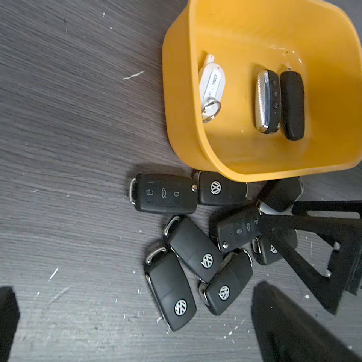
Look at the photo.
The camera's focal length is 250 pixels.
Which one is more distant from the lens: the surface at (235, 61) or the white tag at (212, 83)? The surface at (235, 61)
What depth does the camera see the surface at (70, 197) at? 196 mm
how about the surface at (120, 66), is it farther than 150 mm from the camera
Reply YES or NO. YES
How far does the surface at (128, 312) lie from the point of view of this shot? 227 mm
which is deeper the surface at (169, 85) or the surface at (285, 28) The surface at (285, 28)
